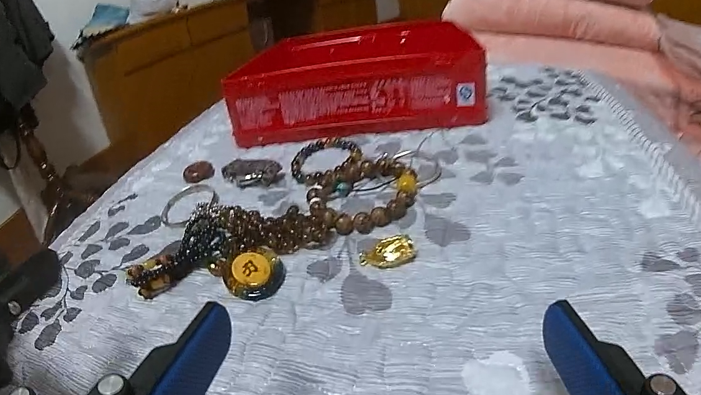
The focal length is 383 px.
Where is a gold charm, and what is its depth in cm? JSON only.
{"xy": [389, 252], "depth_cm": 20.0}
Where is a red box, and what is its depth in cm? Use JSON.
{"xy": [361, 84], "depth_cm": 31.5}
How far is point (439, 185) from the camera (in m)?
0.26
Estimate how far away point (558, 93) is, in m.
0.39
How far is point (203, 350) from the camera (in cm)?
8.8
